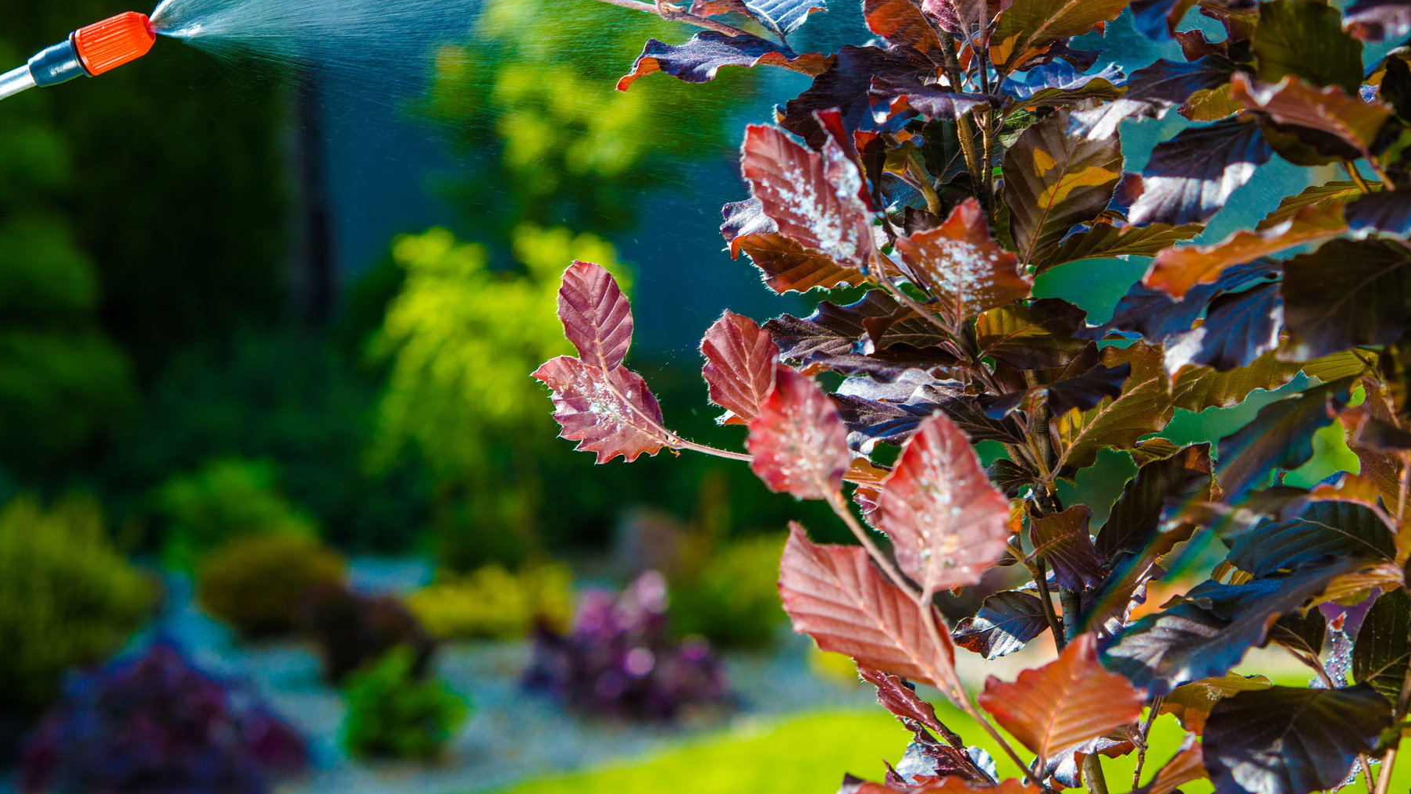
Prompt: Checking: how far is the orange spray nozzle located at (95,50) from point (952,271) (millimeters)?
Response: 408 mm

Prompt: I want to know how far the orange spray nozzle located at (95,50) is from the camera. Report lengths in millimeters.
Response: 1033 mm

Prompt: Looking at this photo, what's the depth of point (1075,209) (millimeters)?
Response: 978 mm

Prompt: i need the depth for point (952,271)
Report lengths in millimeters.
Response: 947 mm

